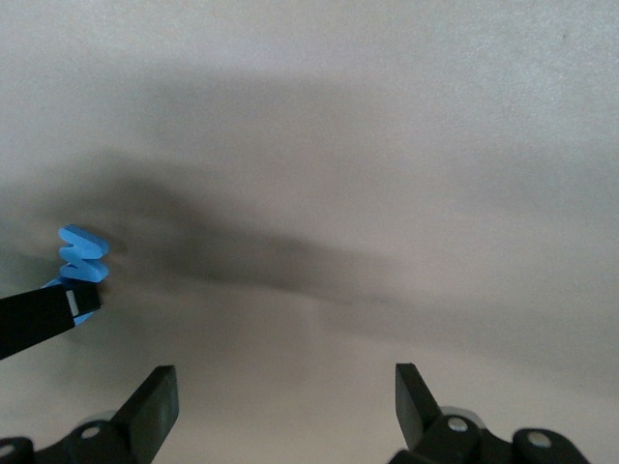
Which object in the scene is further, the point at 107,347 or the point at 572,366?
the point at 107,347

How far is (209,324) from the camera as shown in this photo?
264 millimetres

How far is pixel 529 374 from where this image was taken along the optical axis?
236 millimetres

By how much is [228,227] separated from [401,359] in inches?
5.58

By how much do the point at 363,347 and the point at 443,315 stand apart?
0.06 metres

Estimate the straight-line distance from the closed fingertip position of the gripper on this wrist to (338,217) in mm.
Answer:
91

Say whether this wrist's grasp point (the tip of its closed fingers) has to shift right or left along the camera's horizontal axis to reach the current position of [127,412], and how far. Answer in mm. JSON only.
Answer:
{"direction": "left", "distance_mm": 46}

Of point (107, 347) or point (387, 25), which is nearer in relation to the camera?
point (387, 25)

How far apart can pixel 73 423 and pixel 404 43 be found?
40.1cm

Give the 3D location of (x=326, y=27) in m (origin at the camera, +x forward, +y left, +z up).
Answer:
(0.181, -0.007, 0.100)

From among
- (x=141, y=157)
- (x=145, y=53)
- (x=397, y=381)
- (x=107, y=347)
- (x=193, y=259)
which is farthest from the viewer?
(x=107, y=347)

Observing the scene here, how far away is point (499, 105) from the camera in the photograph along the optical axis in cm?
18.1

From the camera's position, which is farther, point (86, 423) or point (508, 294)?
point (508, 294)

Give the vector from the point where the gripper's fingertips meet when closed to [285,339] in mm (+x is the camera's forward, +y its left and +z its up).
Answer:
(94, 7, -13)

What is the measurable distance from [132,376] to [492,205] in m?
0.29

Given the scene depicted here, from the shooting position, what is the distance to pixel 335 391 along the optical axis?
26.8 cm

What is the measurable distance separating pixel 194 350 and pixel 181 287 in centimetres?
5.3

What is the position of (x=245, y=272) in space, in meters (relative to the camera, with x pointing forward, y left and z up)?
(0.242, 0.043, -0.025)

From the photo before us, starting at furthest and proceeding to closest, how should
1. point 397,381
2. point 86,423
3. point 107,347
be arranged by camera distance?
point 107,347 → point 397,381 → point 86,423

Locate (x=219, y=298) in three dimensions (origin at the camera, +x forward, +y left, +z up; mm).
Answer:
(254, 63, -44)

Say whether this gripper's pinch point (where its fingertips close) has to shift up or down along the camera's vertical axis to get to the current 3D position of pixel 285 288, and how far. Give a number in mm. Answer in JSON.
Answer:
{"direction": "up", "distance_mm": 24}

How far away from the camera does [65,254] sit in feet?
0.81

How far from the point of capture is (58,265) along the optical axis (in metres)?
0.27

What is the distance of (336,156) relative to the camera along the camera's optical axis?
8.03 inches

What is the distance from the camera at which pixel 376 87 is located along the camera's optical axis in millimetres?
188

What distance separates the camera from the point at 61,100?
21.8 centimetres

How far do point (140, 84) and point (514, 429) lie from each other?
32.3 cm
